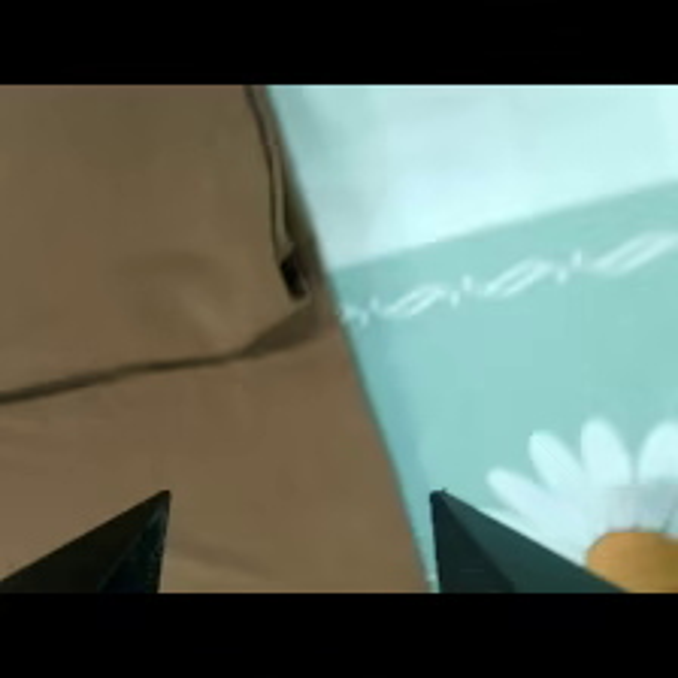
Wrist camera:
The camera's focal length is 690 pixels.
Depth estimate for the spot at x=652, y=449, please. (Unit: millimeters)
230
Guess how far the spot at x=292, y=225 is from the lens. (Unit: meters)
0.261
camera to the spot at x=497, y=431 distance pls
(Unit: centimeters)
25.4
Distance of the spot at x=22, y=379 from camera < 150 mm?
Nope.
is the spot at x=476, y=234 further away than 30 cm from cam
Nope.
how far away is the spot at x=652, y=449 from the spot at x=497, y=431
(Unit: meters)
0.050
